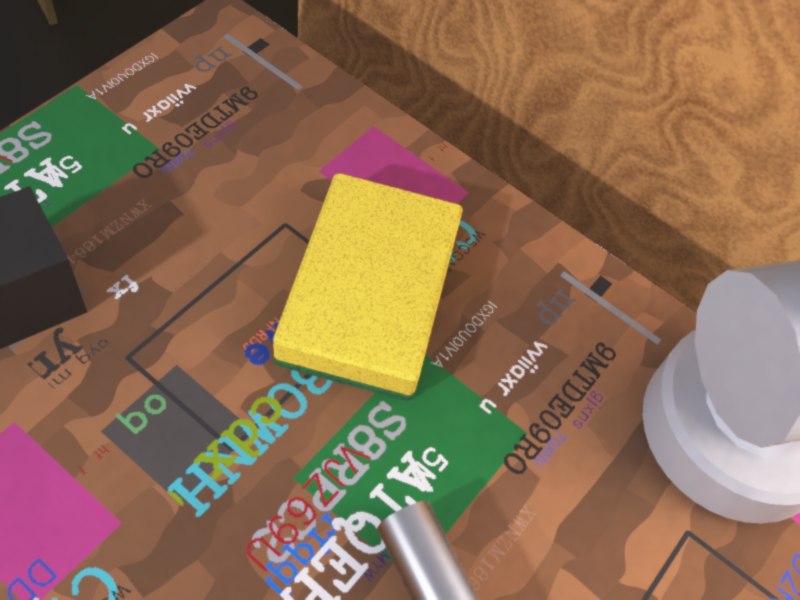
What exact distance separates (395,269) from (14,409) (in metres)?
0.197

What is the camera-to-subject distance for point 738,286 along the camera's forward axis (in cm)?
37.2

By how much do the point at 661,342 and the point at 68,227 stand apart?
32.8 centimetres

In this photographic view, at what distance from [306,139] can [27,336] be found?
19.5 cm

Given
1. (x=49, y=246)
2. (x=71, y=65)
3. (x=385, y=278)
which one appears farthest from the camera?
(x=71, y=65)

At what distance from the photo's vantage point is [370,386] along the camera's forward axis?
44.8 cm

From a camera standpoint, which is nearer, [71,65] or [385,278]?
[385,278]

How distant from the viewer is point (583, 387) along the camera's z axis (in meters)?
0.468

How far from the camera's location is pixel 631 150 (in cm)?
57.4

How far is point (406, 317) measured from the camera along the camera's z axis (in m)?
0.448

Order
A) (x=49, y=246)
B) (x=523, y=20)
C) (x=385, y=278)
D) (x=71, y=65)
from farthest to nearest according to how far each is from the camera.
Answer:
(x=71, y=65) → (x=523, y=20) → (x=385, y=278) → (x=49, y=246)

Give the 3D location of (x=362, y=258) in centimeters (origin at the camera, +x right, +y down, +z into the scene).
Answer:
(-1.9, -2.2, 46.4)

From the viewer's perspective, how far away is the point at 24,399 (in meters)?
0.430

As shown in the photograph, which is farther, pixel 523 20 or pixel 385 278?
pixel 523 20

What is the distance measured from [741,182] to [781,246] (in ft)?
0.159

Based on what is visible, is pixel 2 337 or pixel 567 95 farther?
pixel 567 95

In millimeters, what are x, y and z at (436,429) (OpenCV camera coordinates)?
(18, 65, 446)

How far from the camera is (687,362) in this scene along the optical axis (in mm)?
442

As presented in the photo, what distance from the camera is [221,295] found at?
0.473 metres

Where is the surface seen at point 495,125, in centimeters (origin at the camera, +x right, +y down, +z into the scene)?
(6.8, -12.5, 64.2)

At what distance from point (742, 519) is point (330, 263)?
238 mm

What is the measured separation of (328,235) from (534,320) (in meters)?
0.121

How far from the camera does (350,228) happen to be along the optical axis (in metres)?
0.473
